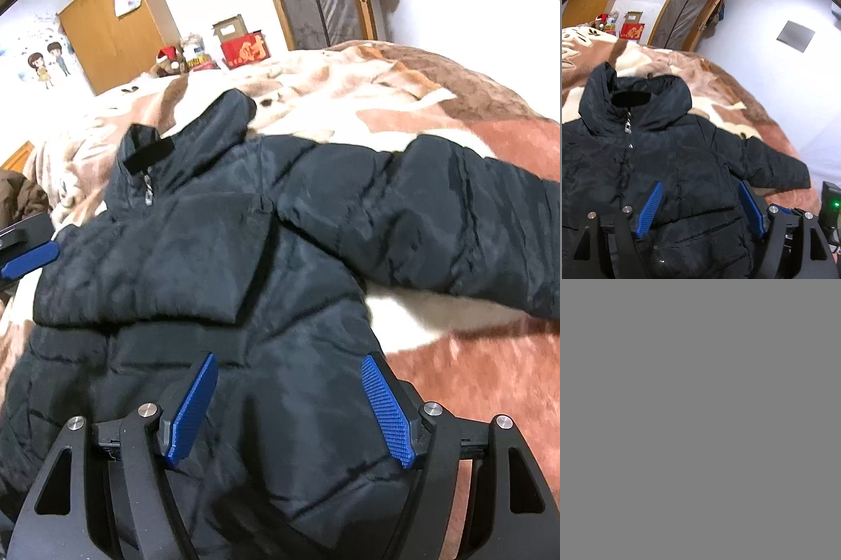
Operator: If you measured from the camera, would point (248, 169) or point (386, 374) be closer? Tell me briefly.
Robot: Point (386, 374).
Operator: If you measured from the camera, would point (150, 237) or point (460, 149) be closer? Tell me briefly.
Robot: Point (460, 149).
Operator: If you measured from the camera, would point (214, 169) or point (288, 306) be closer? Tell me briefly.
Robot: Point (288, 306).
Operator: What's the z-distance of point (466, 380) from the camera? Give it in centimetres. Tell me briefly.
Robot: Depth: 13.6 cm.
